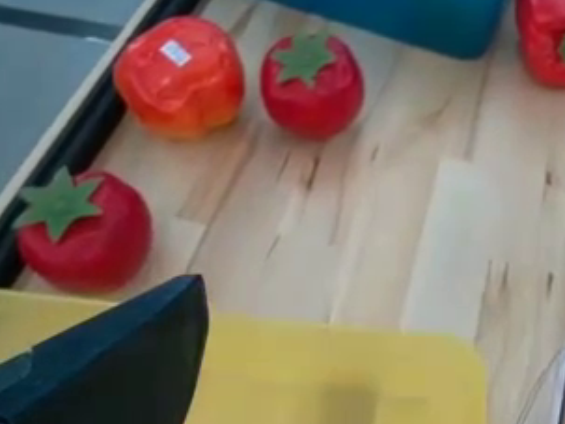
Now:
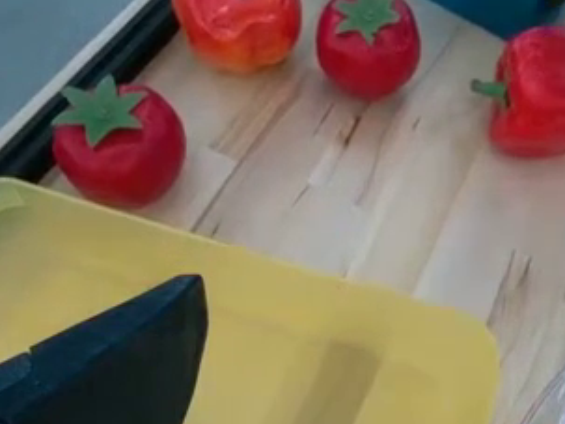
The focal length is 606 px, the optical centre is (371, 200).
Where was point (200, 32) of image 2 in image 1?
[147, 108]
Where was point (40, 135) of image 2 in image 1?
[4, 240]
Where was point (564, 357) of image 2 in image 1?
[557, 355]
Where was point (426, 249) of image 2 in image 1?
[404, 275]
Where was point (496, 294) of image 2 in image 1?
[480, 306]
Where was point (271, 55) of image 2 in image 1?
[219, 116]
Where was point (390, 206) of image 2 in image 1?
[362, 239]
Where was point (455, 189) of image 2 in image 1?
[423, 210]
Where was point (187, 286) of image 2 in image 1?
on the gripper
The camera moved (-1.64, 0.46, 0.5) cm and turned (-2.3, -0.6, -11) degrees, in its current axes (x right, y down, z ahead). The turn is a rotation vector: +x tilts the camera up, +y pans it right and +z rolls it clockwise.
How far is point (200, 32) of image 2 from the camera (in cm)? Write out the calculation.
In image 1: (147, 108)
Lens distortion: small
Corrected for the turn = (147, 108) rotated by (2.3, 0.6, 11) degrees = (176, 43)
Shift in x = 176 - 200 = -24 px
Pixels from centre = 176 - 371 = -195 px
Depth = (focal length × move right - pixels from centre × move ahead) / shift = (606 × (-1.64) - (-195) × 0.5) / (-24) = (-993.84 - (-97.5)) / (-24) = -896.34 / (-24) = 37.3 cm
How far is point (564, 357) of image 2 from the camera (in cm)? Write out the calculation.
In image 1: (557, 355)
Lens distortion: small
Corrected for the turn = (557, 355) rotated by (2.3, 0.6, 11) degrees = (531, 363)
Shift in x = 531 - 564 = -33 px
Pixels from centre = 531 - 371 = 160 px
Depth = (focal length × move right - pixels from centre × move ahead) / shift = (606 × (-1.64) - 160 × 0.5) / (-33) = (-993.84 - 80) / (-33) = -1073.84 / (-33) = 32.5 cm
